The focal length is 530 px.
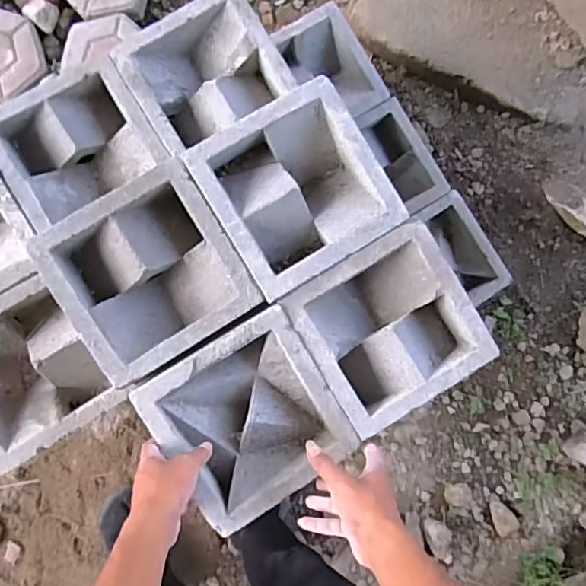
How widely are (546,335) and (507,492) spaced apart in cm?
37.0

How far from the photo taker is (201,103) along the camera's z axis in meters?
0.741

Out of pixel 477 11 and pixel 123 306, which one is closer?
pixel 123 306

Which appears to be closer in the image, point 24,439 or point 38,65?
point 24,439

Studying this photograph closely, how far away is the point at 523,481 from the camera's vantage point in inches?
47.42

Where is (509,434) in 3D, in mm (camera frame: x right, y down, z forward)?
(501, 328, 1222)

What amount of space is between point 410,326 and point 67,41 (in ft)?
3.279

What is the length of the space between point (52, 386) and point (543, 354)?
3.447 ft

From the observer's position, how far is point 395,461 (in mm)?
1231

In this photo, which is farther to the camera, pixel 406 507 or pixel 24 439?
pixel 406 507

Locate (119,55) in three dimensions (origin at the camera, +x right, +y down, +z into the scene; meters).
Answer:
(-0.235, -0.322, 0.718)

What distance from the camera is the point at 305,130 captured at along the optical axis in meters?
0.645

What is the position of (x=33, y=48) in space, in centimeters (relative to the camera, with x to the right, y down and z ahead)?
(-57.3, -53.9, 116.4)

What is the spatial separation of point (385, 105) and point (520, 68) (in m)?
0.428

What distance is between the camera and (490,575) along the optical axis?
1.151m

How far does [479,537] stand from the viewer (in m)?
1.181

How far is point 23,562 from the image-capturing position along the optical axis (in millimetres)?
1154

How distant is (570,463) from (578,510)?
0.101 m

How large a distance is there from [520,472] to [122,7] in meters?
1.377

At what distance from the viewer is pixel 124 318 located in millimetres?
623

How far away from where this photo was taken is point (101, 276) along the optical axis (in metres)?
0.640
